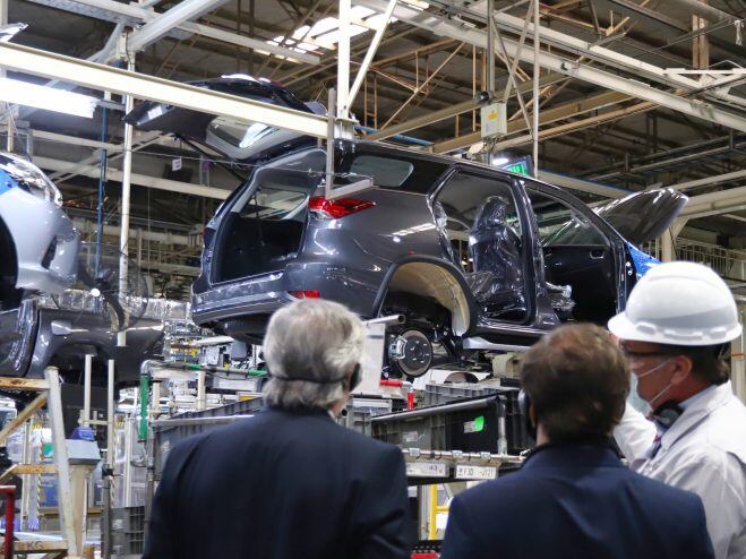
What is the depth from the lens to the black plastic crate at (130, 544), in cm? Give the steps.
Edge pixels: (113, 542), (144, 542)
Physical span across the view ~ 21.6 cm
Span in the image = 144 - 113 = 31 px
Focal length ~ 1090 px
Depth = focal length * physical span / span in the image = 1090 * 21.6 / 31 = 759.5 cm
